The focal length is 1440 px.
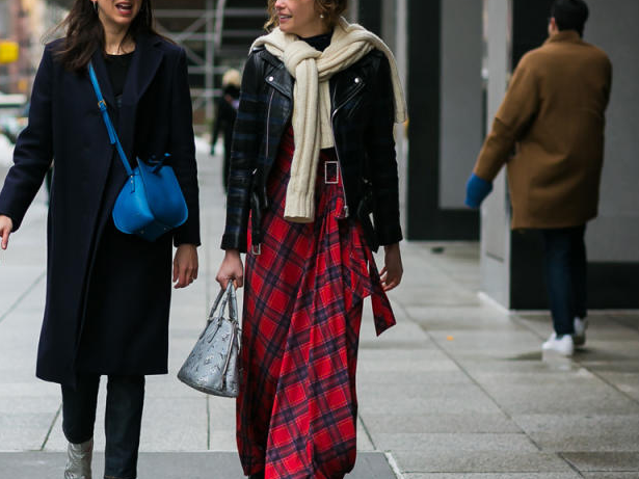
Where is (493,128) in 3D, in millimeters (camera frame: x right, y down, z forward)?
(1000, -641, 8336)

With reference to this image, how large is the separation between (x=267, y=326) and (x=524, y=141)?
3.91 meters

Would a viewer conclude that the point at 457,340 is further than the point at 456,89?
No

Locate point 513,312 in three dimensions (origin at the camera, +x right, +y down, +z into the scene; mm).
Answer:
(1360, 509, 10146)

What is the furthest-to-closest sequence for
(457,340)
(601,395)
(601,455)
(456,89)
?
1. (456,89)
2. (457,340)
3. (601,395)
4. (601,455)

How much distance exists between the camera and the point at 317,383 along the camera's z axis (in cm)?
462

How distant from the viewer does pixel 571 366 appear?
8026mm

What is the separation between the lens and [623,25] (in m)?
10.0

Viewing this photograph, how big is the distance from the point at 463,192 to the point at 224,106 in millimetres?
7413

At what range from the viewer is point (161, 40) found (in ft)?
15.8

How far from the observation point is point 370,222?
475cm

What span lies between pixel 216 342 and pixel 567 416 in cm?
263

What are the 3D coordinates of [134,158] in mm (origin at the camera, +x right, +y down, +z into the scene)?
(-597, -262, 4620)

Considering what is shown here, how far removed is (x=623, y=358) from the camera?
27.1ft

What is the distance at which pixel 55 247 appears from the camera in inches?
184

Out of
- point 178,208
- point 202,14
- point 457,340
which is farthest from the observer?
point 202,14

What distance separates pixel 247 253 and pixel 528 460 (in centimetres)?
172

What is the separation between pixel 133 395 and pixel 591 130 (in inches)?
166

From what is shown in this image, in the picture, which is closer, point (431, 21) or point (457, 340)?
point (457, 340)

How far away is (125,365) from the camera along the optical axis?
15.2ft

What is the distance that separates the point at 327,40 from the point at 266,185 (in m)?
0.52

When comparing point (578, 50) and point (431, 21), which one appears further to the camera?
point (431, 21)

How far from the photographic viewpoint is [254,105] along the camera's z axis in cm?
472
